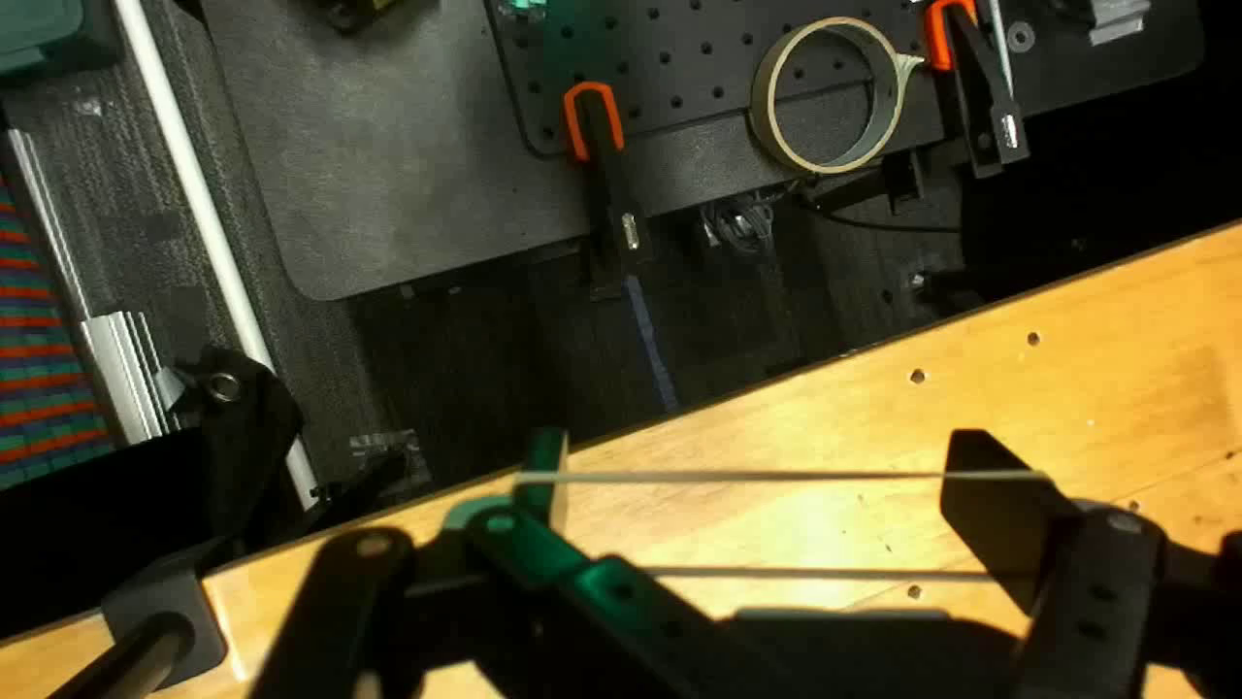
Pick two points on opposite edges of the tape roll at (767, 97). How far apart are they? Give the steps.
Real size ≈ 9.1 cm
Edge pixels: (759, 65), (896, 122)
Size in the image = √((896 - 759)² + (122 - 65)²) = 148 px
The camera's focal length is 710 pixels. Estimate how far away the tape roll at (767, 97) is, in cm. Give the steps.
Distance from the camera = focal length · real size / size in the image = 710 · 9.1 / 148 = 43.7 cm
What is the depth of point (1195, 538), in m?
0.46
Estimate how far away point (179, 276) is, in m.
1.09
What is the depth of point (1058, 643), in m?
0.08
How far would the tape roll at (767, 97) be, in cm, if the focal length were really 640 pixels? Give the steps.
Distance from the camera = focal length · real size / size in the image = 640 · 9.1 / 148 = 39.4 cm
